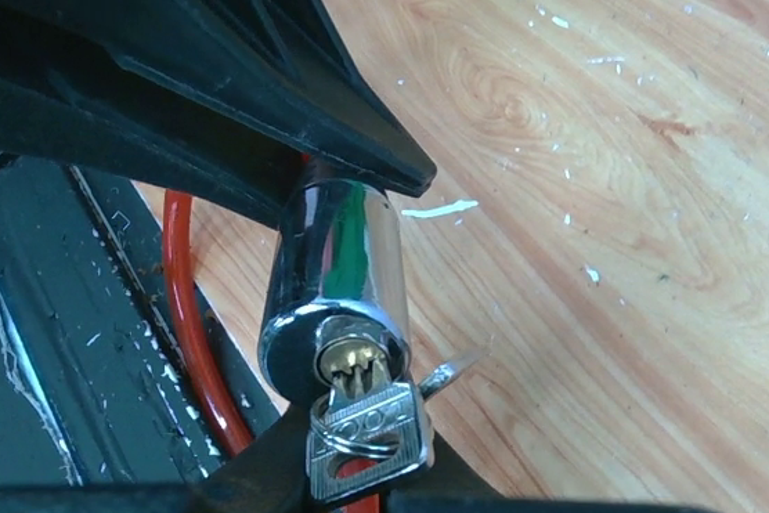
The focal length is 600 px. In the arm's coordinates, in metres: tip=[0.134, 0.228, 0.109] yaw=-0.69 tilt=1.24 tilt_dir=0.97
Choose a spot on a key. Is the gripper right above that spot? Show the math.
Key: pixel (367, 440)
Where the gripper would land: (365, 384)
Gap right in the image: about 0.018 m
Gap up in the image: about -0.022 m
Image right, in the arm's axes = (cos(yaw), sin(yaw)) = (cos(-0.69), sin(-0.69)) = (0.771, -0.637)
Image up, in the arm's axes = (-sin(yaw), cos(yaw)) = (0.637, 0.771)
Move = gap right * image right + gap up * image up = 0.018 * (0.771, -0.637) + (-0.022) * (0.637, 0.771) = (0.000, -0.028) m
Target = tip + move = (0.134, 0.228) + (0.000, -0.028) = (0.134, 0.200) m
Distance to move = sqrt(0.000^2 + (-0.028)^2) = 0.028 m
Lined up (within 0.02 m)? 0.028 >= 0.02, so no
